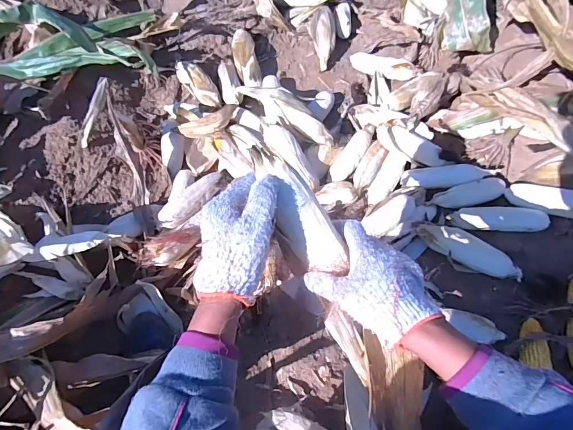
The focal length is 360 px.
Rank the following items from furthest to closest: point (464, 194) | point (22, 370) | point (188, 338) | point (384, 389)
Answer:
point (464, 194)
point (22, 370)
point (384, 389)
point (188, 338)

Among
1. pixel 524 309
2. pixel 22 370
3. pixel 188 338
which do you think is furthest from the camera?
pixel 524 309

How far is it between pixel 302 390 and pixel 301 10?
1112mm

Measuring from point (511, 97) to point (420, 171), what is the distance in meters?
0.24

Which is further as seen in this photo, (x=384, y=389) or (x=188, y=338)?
(x=384, y=389)

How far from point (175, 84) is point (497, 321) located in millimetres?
1040

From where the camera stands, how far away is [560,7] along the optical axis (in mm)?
804

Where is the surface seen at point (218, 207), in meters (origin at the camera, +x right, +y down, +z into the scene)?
(-0.063, -0.006, 0.326)

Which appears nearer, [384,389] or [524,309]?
[384,389]

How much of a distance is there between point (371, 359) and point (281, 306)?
0.44m

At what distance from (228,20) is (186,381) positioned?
1127mm

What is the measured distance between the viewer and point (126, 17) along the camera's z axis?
1039 mm

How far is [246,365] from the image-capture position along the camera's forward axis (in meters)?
0.76

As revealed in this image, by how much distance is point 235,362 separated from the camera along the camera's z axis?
0.33m

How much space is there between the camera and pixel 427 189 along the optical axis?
90.0 cm

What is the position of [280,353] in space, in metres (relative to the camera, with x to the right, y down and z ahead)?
(-0.015, 0.294, 0.763)

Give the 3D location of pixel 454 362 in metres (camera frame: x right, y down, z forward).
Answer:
(0.143, 0.126, 0.317)

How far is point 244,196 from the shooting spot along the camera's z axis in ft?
1.11

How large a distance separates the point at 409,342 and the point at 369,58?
950 millimetres

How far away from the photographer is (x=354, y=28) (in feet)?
4.01

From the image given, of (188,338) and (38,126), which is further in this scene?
(38,126)

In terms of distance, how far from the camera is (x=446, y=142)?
98.9cm

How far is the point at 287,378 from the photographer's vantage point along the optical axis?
2.425 ft
